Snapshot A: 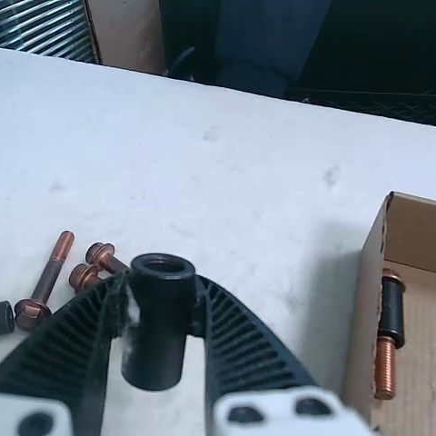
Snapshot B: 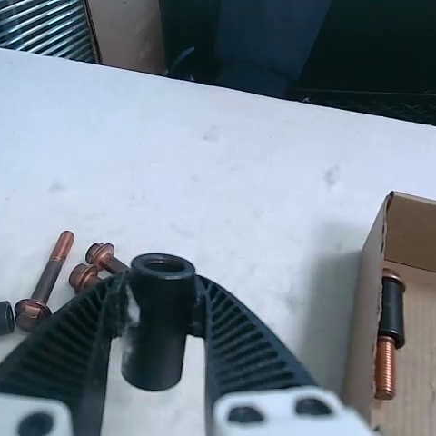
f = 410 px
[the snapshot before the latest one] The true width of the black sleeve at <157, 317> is 2.0 centimeters.
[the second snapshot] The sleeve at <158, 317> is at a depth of 12.5 centimeters.
